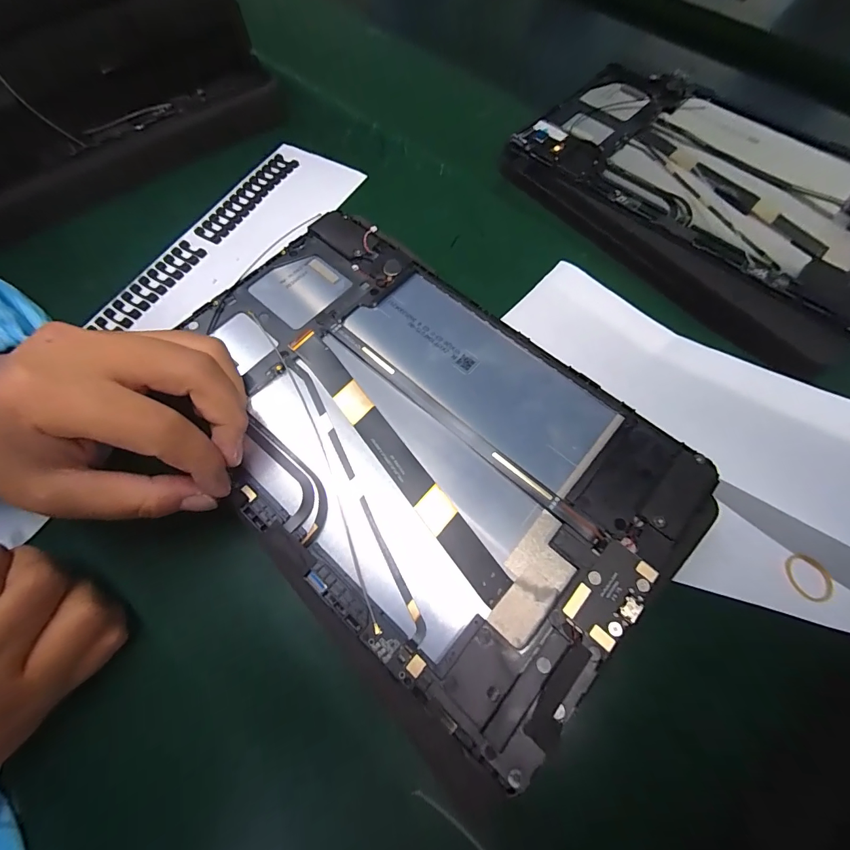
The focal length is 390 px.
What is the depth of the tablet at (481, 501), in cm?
17.9
